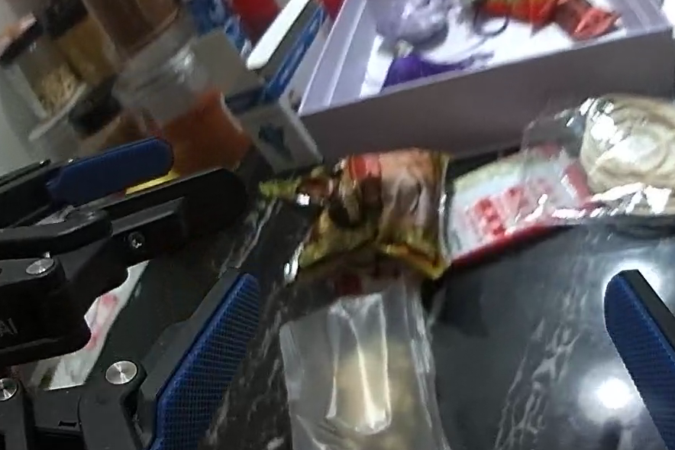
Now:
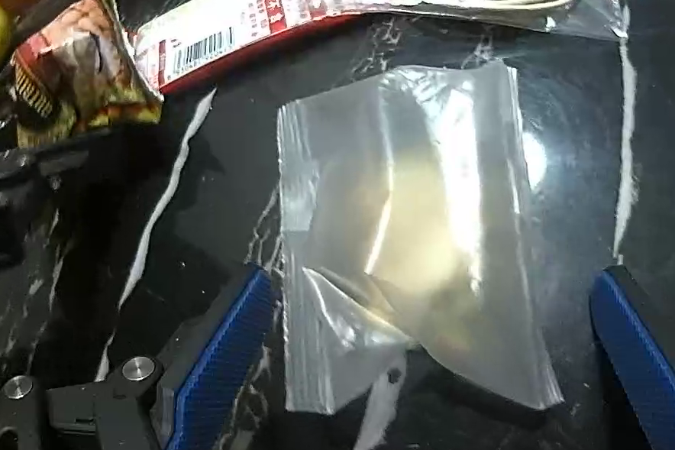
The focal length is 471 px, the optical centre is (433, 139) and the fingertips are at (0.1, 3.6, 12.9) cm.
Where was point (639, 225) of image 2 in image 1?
out of view
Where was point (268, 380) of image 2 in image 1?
out of view
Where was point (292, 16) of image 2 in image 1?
[509, 223]
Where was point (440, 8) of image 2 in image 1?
[632, 216]
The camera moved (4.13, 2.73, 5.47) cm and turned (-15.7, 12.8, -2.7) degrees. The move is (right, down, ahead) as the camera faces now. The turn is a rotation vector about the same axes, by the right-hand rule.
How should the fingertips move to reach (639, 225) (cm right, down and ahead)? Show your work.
Same point in image 1: out of view, so can't triangulate
Estimated depth ≈ 12.7 cm
Right of the camera ≈ 6.0 cm
Down from the camera ≈ 2.5 cm
From the fingertips = (right, down, depth) − fingertips = (6.0, 2.5, 12.7) − (0.1, 3.6, 12.9) = (5.9, -1.1, -0.2) cm
Would closing now pinch that exact spot? no
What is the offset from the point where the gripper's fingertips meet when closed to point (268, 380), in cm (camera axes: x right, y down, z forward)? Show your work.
Same point in image 1: out of view, so can't triangulate
Estimated depth ≈ 11.4 cm
Right of the camera ≈ -4.6 cm
Down from the camera ≈ 6.8 cm
From the fingertips = (right, down, depth) − fingertips = (-4.6, 6.8, 11.4) − (0.1, 3.6, 12.9) = (-4.7, 3.2, -1.5) cm
Would closing now pinch that exact spot? no
